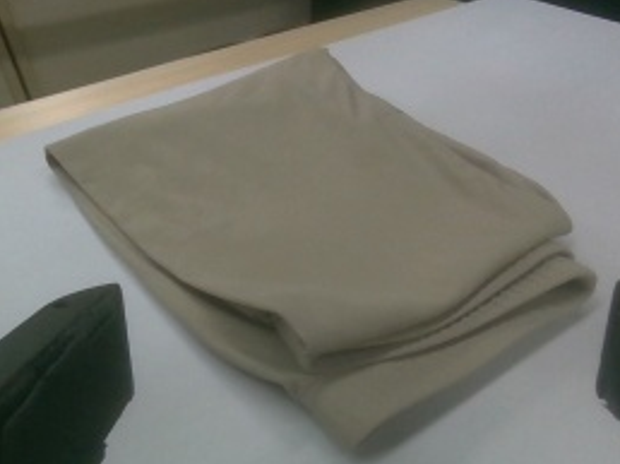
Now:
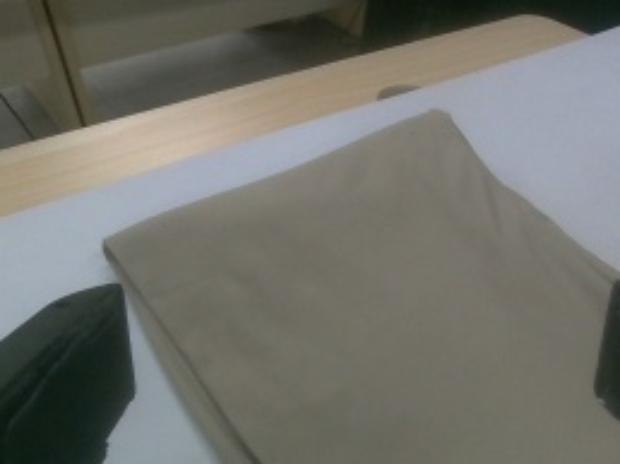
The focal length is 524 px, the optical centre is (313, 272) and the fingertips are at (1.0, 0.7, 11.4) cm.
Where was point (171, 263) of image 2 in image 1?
[99, 158]
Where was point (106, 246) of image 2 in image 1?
[48, 152]
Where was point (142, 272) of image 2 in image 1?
[78, 166]
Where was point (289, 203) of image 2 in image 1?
[192, 112]
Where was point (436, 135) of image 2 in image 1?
[314, 62]
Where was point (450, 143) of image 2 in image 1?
[324, 65]
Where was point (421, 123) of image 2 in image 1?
[303, 56]
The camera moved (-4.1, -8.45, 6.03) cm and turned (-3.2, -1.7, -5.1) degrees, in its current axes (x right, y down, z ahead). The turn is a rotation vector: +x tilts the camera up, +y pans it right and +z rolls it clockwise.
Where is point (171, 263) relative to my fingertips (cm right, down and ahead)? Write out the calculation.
Same point in image 1: (99, 158)
Lens distortion: small
With the camera's turn undone = (99, 158) rotated by (3.2, 1.7, 5.1) degrees = (126, 110)
Shift in y = 110 − 263 = -153 px
Pixels from centre = 110 − 272 = -162 px
Depth = (focal length × move down − pixels from centre × move ahead) ÷ shift = (524 × (-8.45) − (-162) × 6.03) ÷ (-153) = (-4427.8 − (-976.86)) ÷ (-153) = -3450.94 ÷ (-153) = 22.6 cm
Right of the camera = (x − centre x) × depth ÷ focal length = (171 − 313) × 22.6 ÷ 524 = -6.1 cm
Down from the camera = (y − centre y) × depth ÷ focal length = (263 − 272) × 22.6 ÷ 524 = -0.4 cm
From the fingertips = (right, down, depth) − fingertips = (-6.1, -0.4, 22.6) − (1.0, 0.7, 11.4) = (-7.1, -1.1, 11.2) cm
Between the fingers? no
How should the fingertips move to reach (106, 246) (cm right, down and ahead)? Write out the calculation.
Same point in image 1: (48, 152)
Lens distortion: small
With the camera's turn undone = (48, 152) rotated by (3.2, 1.7, 5.1) degrees = (76, 100)
Shift in y = 100 − 246 = -146 px
Pixels from centre = 100 − 272 = -172 px
Depth = (focal length × move down − pixels from centre × move ahead) ÷ shift = (524 × (-8.45) − (-172) × 6.03) ÷ (-146) = (-4427.8 − (-1037.16)) ÷ (-146) = -3390.64 ÷ (-146) = 23.2 cm
Right of the camera = (x − centre x) × depth ÷ focal length = (106 − 313) × 23.2 ÷ 524 = -9.2 cm
Down from the camera = (y − centre y) × depth ÷ focal length = (246 − 272) × 23.2 ÷ 524 = -1.2 cm
From the fingertips = (right, down, depth) − fingertips = (-9.2, -1.2, 23.2) − (1.0, 0.7, 11.4) = (-10.2, -1.9, 11.8) cm
Between the fingers? no
